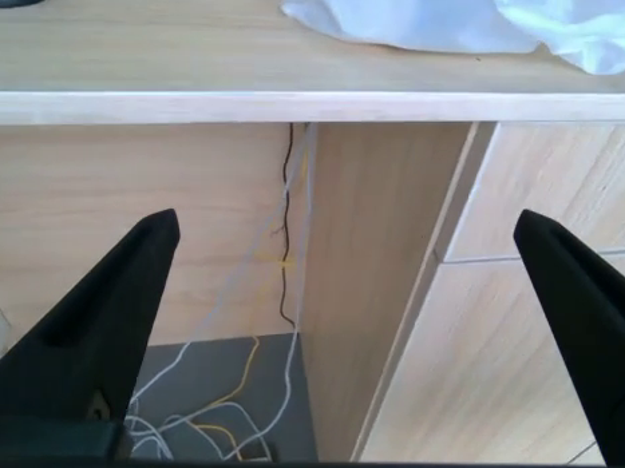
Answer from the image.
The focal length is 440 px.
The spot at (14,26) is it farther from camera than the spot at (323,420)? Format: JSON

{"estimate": false}

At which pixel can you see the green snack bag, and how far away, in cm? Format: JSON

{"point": null, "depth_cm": null}

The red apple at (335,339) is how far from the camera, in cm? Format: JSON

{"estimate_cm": null}

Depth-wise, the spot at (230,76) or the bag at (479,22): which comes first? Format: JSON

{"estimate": "spot at (230,76)"}

